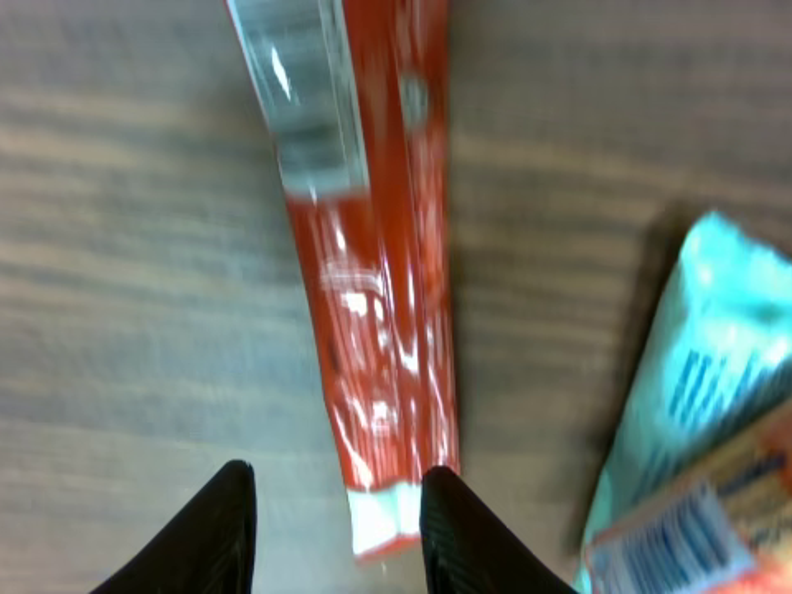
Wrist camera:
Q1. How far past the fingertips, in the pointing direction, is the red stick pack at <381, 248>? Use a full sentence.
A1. Along the tool axis, the red stick pack at <381, 248> sits beyond the tool tip by 2.4 cm.

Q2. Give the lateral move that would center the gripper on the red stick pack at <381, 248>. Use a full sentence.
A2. The left/right gap between the gripper fingers and the red stick pack at <381, 248> measures 0.7 cm to the right.

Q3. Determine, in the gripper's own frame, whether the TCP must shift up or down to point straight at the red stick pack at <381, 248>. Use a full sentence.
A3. For pointing at the red stick pack at <381, 248>, the required vertical shift in the end effector's frame is up.

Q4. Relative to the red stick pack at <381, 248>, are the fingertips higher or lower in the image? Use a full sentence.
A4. In the image, the fingertips appear lower than the red stick pack at <381, 248>.

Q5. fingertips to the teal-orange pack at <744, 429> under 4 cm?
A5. no

